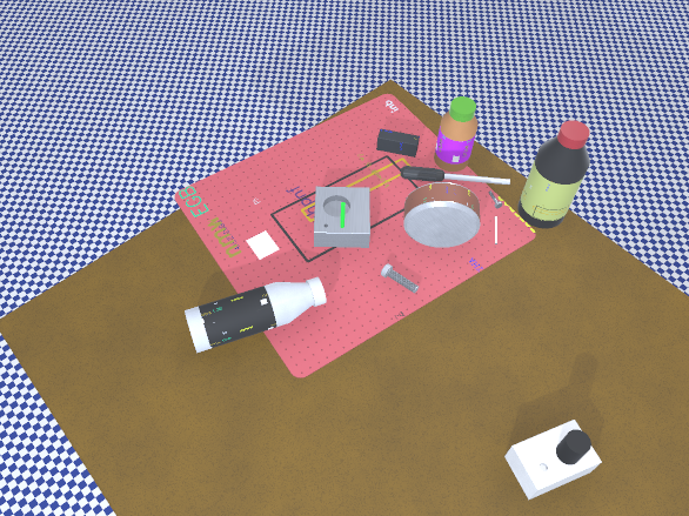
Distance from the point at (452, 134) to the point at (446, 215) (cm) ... 12.6 centimeters
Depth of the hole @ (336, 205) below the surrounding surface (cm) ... 1.0 centimeters
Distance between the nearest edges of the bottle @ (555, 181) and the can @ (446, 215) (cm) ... 6.6 centimeters
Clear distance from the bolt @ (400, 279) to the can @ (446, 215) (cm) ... 4.2 centimeters
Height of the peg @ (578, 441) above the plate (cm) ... 3.2 centimeters
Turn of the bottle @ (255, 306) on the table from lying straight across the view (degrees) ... 21°
